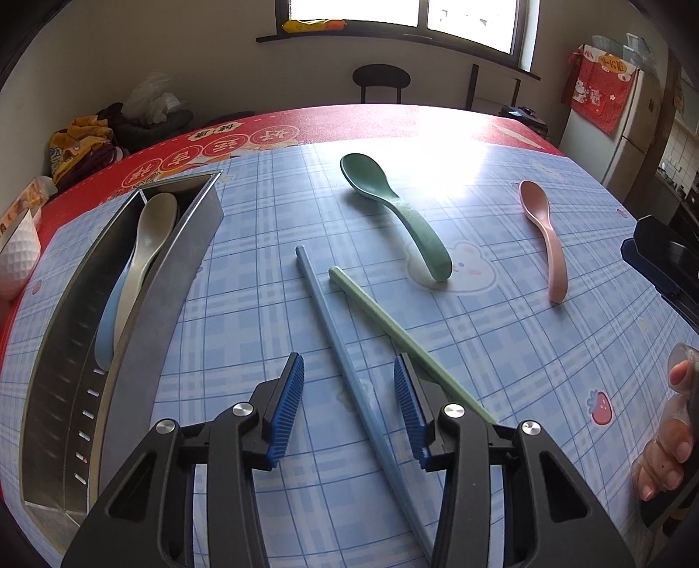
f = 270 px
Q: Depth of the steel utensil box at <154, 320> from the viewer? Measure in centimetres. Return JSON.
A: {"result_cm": 11.6}
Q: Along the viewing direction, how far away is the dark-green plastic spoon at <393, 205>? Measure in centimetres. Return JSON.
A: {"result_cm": 18.1}
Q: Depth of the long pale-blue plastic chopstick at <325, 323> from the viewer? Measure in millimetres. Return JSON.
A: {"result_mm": 142}
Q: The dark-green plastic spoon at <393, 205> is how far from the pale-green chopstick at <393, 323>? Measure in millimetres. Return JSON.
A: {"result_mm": 89}
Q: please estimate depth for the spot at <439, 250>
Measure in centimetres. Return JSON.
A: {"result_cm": 16.0}
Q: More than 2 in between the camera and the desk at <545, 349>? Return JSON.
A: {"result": true}
